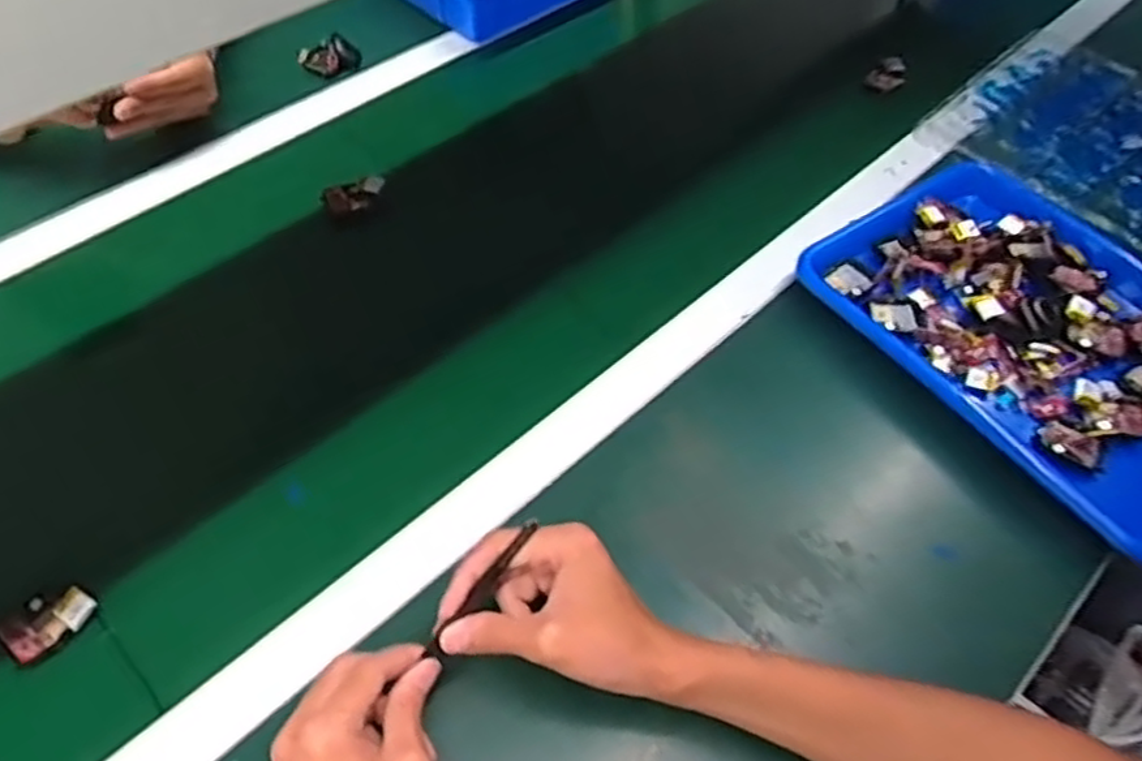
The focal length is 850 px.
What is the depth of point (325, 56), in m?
0.873
